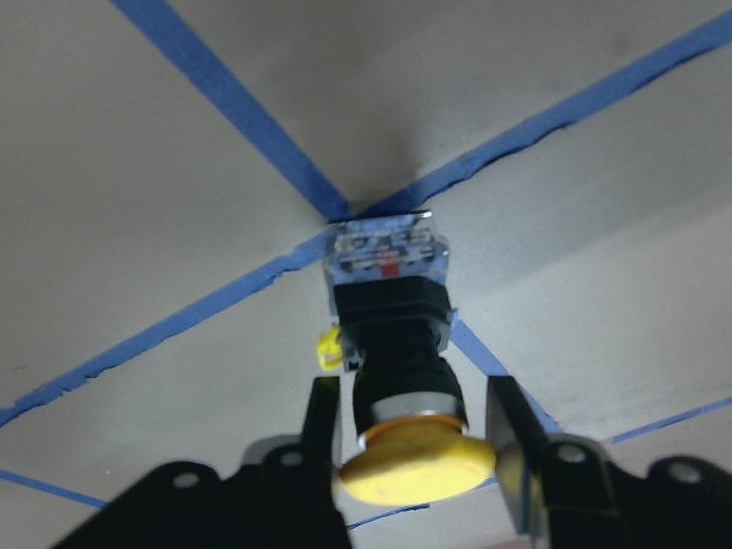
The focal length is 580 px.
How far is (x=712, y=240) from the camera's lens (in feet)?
0.710

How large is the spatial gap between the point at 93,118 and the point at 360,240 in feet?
0.260

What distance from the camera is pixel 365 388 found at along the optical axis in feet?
0.455

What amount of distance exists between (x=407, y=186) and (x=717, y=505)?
4.69 inches

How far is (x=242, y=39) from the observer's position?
0.142 metres

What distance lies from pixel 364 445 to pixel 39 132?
0.392ft

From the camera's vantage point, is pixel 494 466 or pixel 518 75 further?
pixel 518 75

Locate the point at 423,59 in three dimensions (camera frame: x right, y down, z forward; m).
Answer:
(0.015, -0.057, 0.150)

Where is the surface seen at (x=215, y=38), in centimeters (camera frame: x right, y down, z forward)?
(-3.7, -5.8, 14.1)

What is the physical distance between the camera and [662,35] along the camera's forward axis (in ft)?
0.496

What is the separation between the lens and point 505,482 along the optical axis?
0.434 feet

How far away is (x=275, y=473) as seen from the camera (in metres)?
0.106

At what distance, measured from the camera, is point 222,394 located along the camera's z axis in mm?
263

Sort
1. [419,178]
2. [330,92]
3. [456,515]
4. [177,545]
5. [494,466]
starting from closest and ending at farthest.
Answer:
[177,545]
[494,466]
[330,92]
[419,178]
[456,515]

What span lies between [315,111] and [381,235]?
4.0cm

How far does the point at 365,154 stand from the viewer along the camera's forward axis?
17.1 cm

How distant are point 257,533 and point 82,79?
0.119 meters

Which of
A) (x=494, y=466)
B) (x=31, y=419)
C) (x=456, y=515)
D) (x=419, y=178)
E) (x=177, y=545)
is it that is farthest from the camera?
(x=456, y=515)

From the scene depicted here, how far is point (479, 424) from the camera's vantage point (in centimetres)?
31.2

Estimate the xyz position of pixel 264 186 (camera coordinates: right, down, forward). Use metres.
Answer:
(-0.031, -0.027, 0.177)

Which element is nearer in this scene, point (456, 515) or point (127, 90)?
point (127, 90)

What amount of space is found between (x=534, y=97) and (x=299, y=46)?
0.068 meters

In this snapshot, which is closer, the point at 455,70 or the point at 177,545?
the point at 177,545
